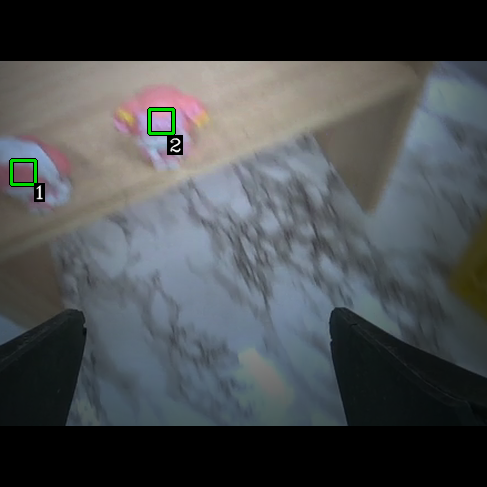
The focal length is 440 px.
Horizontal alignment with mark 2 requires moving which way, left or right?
left
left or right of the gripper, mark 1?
left
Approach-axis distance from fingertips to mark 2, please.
about 0.159 metres
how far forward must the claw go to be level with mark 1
about 0.134 metres
